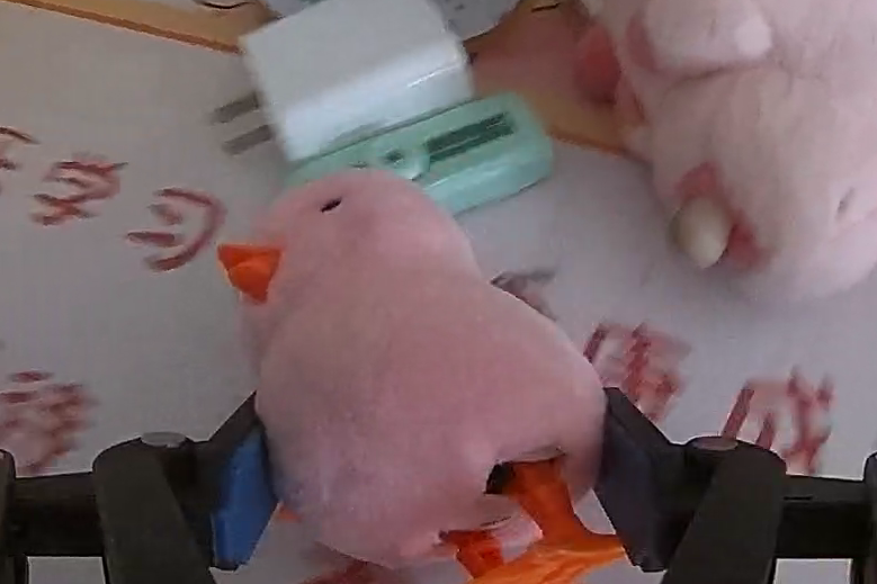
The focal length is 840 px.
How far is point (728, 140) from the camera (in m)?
0.170
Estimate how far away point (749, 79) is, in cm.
16.9
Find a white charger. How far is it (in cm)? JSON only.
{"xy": [368, 60], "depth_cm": 21.1}
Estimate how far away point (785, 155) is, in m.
0.163
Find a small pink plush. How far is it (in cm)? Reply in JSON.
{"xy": [750, 60], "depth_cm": 17.0}
